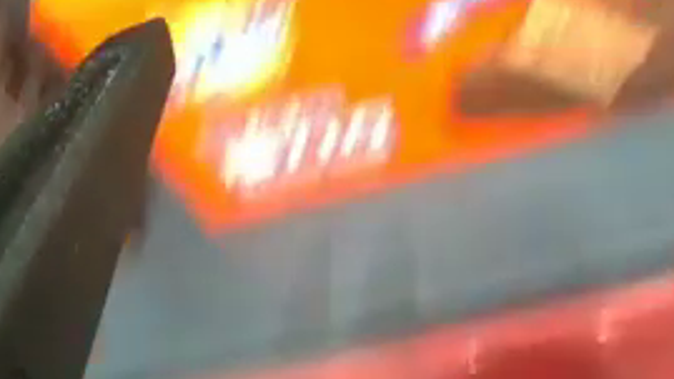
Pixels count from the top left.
[INFO] nearer the camera, the red strip at x=627, y=370 or pixel x=171, y=207: the red strip at x=627, y=370
[INFO] farthest of pixel x=392, y=302 and pixel x=269, y=31: pixel x=392, y=302
[INFO] less depth (pixel x=266, y=284 vs pixel x=86, y=264): pixel x=86, y=264
[INFO] d(pixel x=86, y=264, the red strip at x=627, y=370): 17cm
